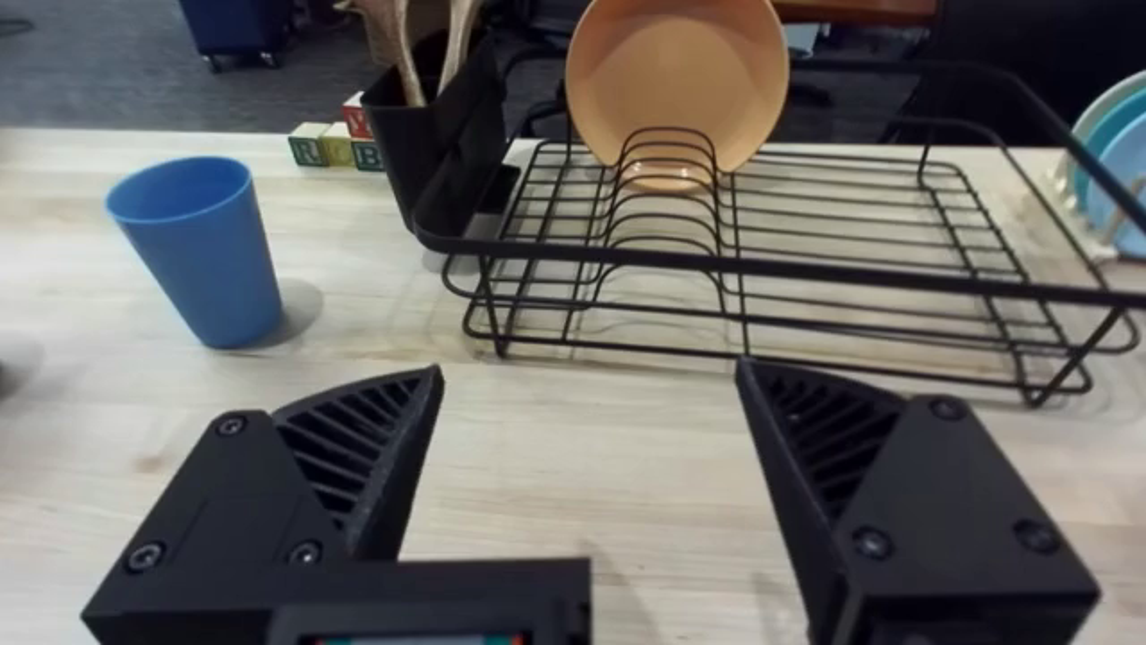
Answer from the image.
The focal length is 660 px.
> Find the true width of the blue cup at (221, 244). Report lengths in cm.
6.6 cm
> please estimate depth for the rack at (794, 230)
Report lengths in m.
0.520 m
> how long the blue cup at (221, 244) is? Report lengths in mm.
116 mm
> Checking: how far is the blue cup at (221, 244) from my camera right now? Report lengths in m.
0.367 m
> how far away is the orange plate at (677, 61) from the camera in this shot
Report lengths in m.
0.540 m
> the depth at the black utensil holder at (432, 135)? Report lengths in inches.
15.7 in
